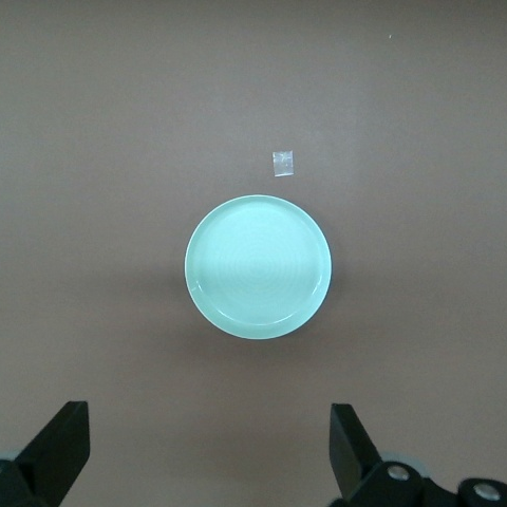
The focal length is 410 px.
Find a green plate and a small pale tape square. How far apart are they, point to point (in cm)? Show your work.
Green plate: at (258, 263), depth ≈ 53.0 cm
Small pale tape square: at (283, 166), depth ≈ 51.1 cm
Gap in the image plane ≈ 12.5 cm
Depth gap = 53.0 − 51.1 = 1.9 cm
Distance = √(gap in the image plane² + depth gap²) = √(12.5² + 1.9²) = 12.6 cm
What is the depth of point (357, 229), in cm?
51.7
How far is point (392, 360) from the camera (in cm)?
53.7
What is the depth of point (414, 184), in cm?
50.4
